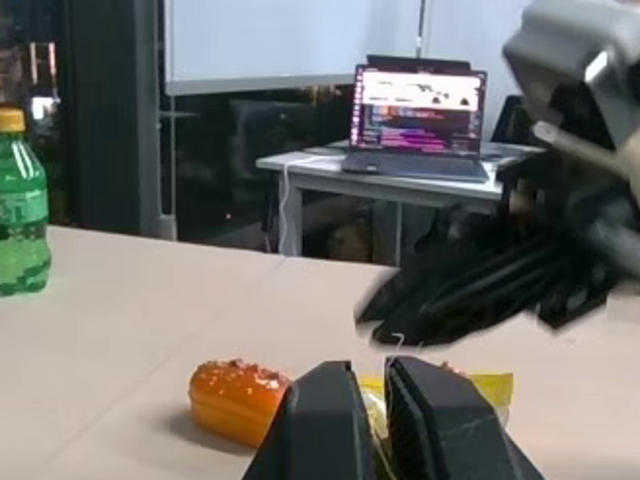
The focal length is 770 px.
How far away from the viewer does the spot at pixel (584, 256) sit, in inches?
~11 in
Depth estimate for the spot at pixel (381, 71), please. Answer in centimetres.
~161 cm
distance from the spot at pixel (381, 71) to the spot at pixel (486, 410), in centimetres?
~157 cm
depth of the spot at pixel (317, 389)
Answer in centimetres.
~8 cm
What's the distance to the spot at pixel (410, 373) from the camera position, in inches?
~4 in
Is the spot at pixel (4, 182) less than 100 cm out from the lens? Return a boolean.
True
